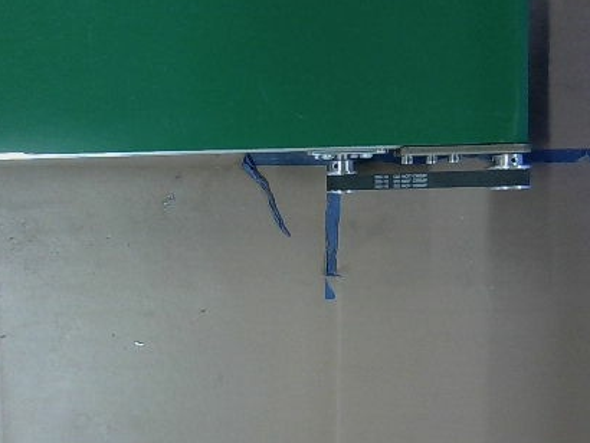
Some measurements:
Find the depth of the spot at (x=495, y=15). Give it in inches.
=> 16.0
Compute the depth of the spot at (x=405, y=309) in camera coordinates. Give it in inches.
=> 19.0
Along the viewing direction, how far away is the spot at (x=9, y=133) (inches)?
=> 15.8
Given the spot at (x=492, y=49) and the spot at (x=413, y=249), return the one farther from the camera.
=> spot at (x=413, y=249)
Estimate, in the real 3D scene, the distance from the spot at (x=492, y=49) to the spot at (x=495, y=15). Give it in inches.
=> 0.8
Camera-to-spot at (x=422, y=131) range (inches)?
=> 16.0
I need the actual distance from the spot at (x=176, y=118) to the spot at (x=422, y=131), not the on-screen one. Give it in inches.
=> 5.8
